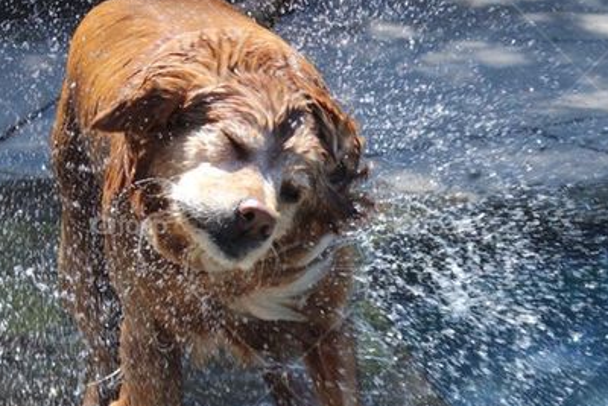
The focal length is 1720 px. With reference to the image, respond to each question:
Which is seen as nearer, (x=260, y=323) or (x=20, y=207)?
(x=260, y=323)

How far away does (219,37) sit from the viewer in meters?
3.13

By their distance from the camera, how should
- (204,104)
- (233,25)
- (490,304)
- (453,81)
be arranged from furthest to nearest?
(453,81), (490,304), (233,25), (204,104)

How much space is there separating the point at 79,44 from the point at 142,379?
3.27ft

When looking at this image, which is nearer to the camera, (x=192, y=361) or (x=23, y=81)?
(x=192, y=361)

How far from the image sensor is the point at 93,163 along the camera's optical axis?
3.83 meters

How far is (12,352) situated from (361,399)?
3.90 feet

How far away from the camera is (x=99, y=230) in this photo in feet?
13.1

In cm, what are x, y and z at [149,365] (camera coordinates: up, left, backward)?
(-32, 30, -338)

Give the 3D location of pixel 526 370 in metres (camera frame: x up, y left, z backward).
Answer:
(-0.48, -0.63, -4.86)

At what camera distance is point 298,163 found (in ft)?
9.56

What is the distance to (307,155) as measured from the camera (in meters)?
2.93

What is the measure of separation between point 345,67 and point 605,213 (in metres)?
1.61

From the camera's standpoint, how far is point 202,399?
13.8 feet

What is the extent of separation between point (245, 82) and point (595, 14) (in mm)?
4504

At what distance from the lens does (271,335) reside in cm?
338

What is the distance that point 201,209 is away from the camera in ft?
9.25

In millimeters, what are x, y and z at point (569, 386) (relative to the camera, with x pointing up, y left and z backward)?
(-514, -741, -4768)

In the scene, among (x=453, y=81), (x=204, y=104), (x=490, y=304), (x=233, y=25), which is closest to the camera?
(x=204, y=104)

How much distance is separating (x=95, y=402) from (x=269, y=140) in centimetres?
141

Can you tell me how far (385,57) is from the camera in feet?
22.2

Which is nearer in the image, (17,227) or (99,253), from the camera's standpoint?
(99,253)

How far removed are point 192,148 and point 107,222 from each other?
47cm
